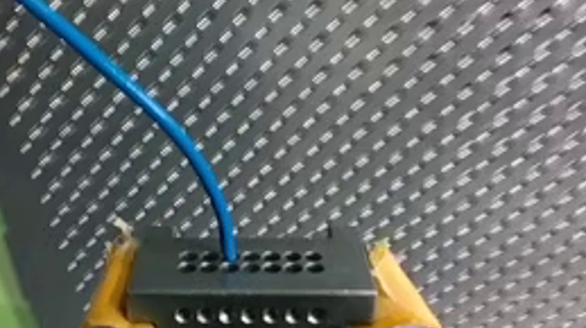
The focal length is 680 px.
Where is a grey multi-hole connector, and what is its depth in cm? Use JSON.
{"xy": [295, 292], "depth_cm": 11.2}
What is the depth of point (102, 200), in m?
0.452
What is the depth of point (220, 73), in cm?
39.5
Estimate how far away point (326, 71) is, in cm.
39.5
